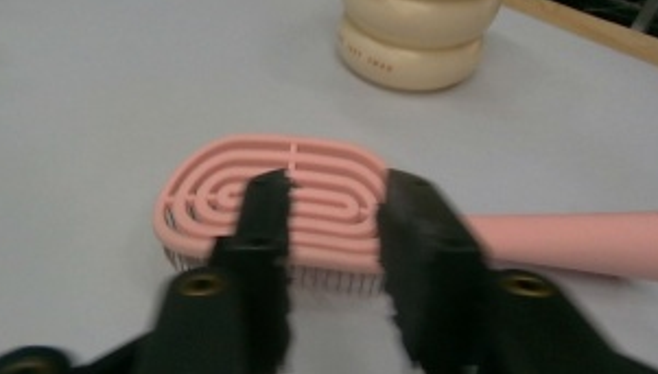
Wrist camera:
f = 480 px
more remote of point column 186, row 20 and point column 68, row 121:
point column 186, row 20
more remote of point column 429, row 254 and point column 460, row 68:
point column 460, row 68
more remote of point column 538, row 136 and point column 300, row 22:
point column 300, row 22
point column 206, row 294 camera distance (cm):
6.8
